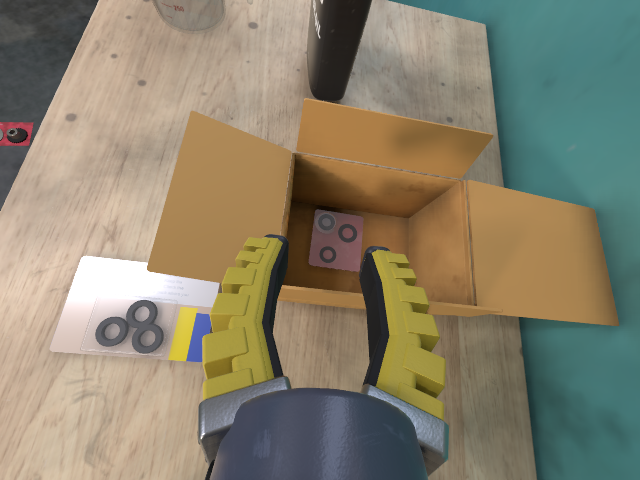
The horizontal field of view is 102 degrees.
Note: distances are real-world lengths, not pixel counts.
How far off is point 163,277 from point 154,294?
0.020m

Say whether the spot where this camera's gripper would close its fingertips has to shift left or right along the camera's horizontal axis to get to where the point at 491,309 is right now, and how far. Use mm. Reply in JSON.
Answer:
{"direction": "right", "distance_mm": 120}

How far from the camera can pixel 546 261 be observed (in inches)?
9.77

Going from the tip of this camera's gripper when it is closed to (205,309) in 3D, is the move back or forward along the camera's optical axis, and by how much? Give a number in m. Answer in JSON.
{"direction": "forward", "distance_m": 0.172}

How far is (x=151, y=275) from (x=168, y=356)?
0.299ft

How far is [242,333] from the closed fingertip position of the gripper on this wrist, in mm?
51

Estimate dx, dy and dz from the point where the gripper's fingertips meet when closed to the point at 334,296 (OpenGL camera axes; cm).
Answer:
(0.8, -2.2, -5.9)

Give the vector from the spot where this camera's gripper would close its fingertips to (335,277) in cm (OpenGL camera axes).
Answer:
(1.7, -3.0, -20.3)

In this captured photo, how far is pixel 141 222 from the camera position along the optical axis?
31.1cm

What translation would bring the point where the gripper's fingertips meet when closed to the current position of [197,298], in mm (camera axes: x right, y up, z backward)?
(-142, -50, -174)

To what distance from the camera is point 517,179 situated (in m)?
0.385

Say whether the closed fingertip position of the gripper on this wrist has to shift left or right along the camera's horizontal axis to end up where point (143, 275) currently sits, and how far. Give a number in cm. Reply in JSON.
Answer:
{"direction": "left", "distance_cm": 20.3}

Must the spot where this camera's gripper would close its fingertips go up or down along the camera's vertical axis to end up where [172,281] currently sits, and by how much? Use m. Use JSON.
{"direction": "down", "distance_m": 0.030}

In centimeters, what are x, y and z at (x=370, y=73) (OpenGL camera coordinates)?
(8.3, 27.4, -42.4)

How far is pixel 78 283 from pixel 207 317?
0.468 ft

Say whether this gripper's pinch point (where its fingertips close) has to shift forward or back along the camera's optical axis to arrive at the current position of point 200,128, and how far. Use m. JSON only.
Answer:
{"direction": "forward", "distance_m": 0.073}

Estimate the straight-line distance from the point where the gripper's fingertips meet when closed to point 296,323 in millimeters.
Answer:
204

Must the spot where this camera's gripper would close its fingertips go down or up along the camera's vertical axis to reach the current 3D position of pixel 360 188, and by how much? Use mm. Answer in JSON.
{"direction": "up", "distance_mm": 75}

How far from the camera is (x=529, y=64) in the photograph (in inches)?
15.36

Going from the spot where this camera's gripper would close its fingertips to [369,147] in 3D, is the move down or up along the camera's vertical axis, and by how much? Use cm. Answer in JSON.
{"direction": "up", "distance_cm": 10.0}
